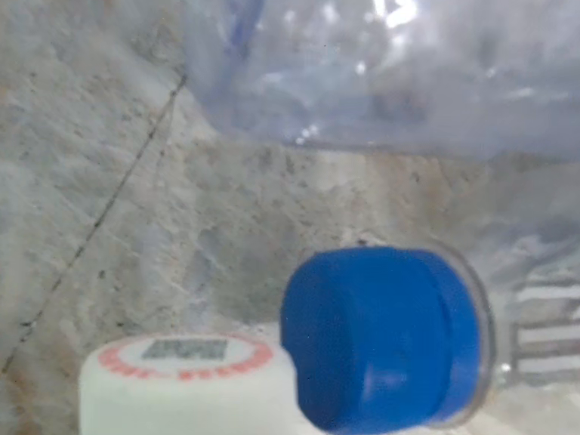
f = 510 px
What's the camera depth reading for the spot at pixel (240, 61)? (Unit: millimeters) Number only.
114
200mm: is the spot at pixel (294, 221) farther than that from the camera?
nope
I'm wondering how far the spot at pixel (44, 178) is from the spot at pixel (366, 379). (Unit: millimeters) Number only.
70
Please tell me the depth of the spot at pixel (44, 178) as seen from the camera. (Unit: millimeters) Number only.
97
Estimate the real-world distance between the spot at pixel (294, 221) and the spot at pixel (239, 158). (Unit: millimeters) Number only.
18
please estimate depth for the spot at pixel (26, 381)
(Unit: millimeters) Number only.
93
